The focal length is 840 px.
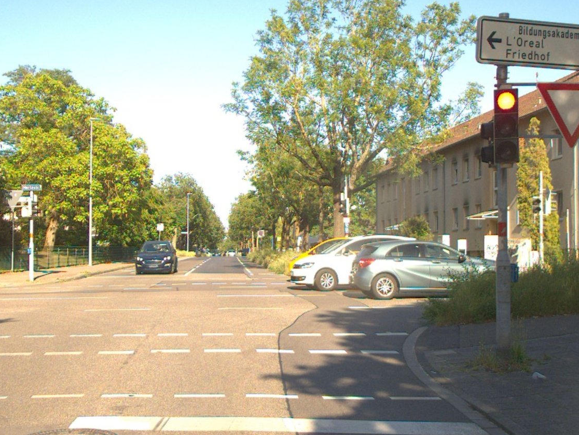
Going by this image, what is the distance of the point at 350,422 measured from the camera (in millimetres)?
6953

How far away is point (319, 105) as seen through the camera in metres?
40.1

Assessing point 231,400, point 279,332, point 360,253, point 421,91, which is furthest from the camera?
point 421,91

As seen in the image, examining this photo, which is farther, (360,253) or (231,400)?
(360,253)

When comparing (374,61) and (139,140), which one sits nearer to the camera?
(374,61)

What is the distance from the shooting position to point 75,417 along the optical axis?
6979 mm

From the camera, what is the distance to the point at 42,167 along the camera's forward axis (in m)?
49.7

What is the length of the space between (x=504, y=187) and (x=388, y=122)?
1332 cm

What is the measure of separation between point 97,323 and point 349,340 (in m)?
5.07

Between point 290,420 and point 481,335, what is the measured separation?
607 cm

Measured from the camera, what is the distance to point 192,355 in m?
10.8

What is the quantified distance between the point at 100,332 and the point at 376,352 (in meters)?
4.70

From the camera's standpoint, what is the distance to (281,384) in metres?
8.64

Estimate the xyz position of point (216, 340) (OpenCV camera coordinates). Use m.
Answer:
(-1.09, 1.73, 12.31)

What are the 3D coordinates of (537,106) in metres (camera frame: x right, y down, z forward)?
(12.20, -5.20, 41.90)

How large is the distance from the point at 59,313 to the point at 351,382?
10.1 m

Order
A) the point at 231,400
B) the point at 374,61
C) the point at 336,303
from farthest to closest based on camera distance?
the point at 374,61 → the point at 336,303 → the point at 231,400

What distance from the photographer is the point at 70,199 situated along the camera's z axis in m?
54.0

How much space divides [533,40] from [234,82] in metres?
29.5

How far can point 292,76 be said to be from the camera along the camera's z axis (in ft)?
119

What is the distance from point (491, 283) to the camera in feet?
49.4

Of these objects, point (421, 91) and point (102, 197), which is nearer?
point (421, 91)

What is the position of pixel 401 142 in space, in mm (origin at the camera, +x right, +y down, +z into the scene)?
(4623, -2960, 34920)
